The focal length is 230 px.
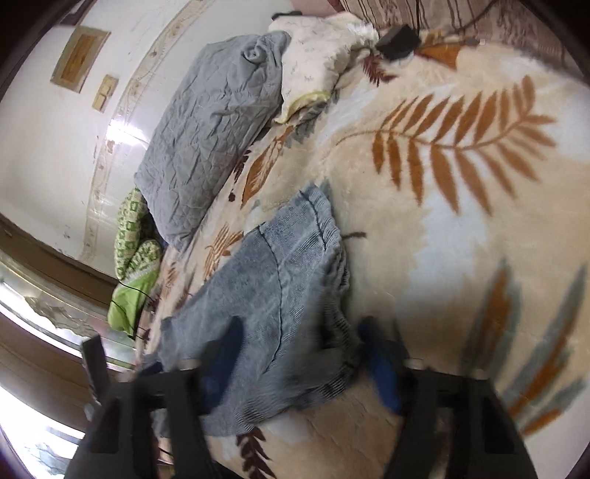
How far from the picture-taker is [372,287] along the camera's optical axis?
0.428ft

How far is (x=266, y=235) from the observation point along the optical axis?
204mm

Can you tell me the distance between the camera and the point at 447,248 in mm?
103

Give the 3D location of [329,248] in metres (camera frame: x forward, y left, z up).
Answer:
(0.148, -0.020, 0.008)

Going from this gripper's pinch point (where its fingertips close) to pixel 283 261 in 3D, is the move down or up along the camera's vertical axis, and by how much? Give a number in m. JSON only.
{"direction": "up", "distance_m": 0.035}

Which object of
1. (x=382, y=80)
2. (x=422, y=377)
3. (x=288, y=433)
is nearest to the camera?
(x=422, y=377)

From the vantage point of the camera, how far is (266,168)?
372 mm

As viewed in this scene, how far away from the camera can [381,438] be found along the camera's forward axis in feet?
0.29

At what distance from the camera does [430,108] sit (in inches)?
5.22

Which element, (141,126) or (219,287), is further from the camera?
(141,126)

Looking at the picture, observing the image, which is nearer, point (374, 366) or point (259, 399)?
point (374, 366)

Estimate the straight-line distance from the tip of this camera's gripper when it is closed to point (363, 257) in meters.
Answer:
0.06

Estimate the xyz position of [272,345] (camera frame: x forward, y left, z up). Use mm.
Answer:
(152, 19, -61)

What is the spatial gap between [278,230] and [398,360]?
0.481 feet

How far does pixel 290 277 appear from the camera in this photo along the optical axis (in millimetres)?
171

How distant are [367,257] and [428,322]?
2.26 inches

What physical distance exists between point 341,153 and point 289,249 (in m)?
0.11

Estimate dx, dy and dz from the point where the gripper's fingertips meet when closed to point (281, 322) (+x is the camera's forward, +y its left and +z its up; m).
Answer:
(0.028, 0.013, -0.008)

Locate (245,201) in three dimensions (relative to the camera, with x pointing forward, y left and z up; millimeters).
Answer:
(367, 90, 99)

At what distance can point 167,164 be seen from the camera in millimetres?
509

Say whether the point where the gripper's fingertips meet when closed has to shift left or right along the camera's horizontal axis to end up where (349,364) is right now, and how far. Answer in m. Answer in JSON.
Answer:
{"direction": "right", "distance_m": 0.026}

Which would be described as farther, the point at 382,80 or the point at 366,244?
the point at 382,80

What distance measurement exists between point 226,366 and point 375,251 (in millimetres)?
107

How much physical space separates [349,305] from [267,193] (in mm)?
160

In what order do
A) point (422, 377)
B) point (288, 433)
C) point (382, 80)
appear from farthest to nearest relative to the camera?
1. point (382, 80)
2. point (288, 433)
3. point (422, 377)

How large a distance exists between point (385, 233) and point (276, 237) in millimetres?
96

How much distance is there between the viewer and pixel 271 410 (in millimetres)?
126
